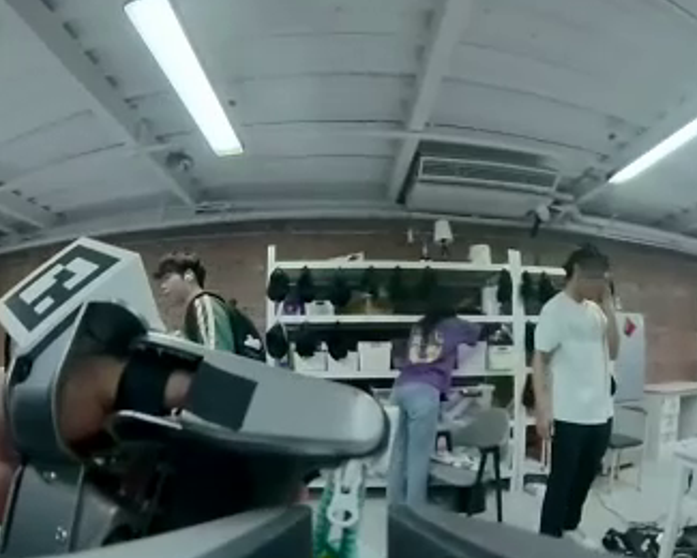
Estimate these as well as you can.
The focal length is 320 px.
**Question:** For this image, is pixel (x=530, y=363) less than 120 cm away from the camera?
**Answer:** no

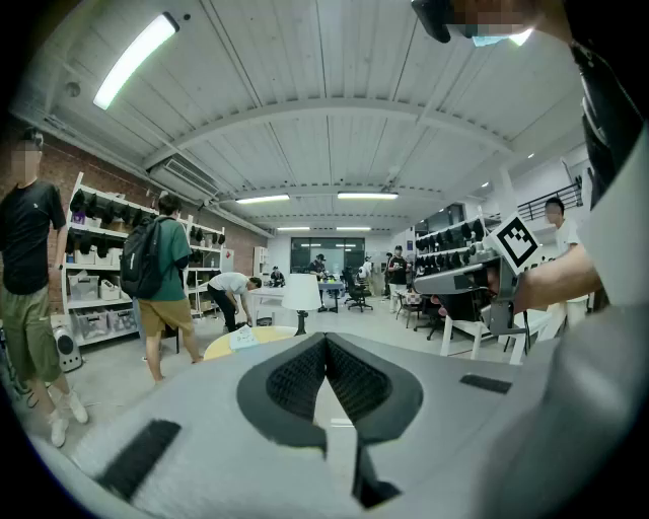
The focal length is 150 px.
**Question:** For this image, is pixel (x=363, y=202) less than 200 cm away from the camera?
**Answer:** no

